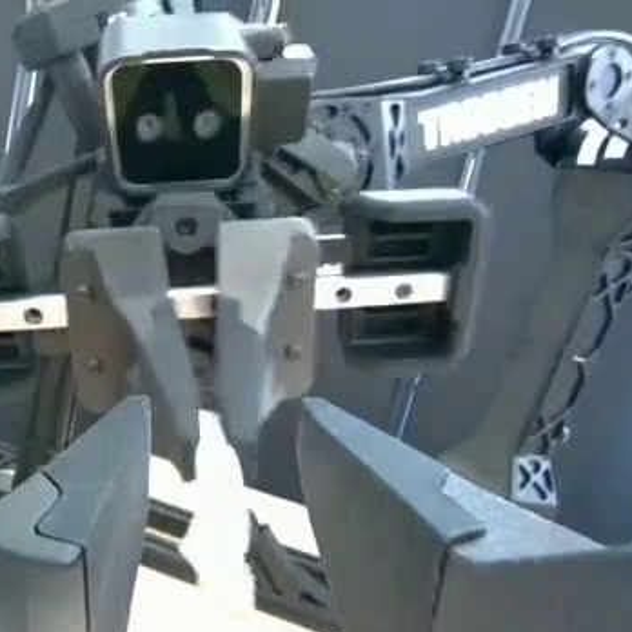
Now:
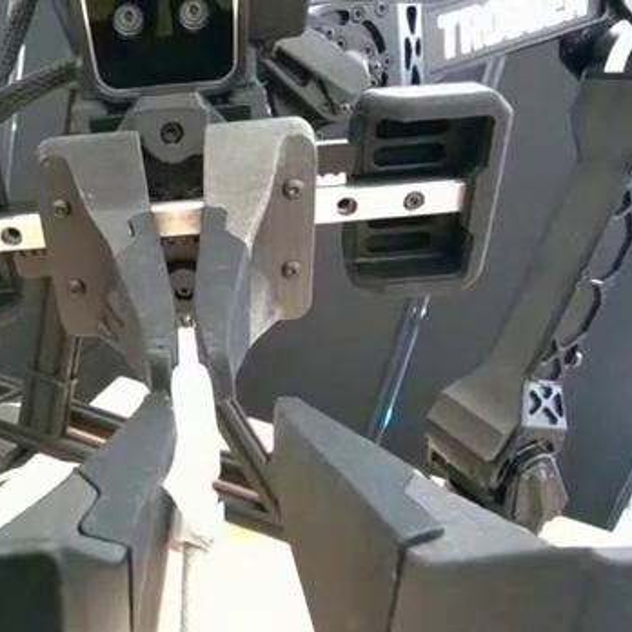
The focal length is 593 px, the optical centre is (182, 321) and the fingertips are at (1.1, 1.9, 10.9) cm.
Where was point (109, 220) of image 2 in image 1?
[132, 306]
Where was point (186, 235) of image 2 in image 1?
[196, 318]
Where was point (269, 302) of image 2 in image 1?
[274, 381]
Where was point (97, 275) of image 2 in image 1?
[115, 354]
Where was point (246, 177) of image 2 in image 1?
[256, 270]
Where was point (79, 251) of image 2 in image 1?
[99, 332]
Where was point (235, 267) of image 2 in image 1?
[247, 351]
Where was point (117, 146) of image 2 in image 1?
[139, 239]
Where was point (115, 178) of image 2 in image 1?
[137, 268]
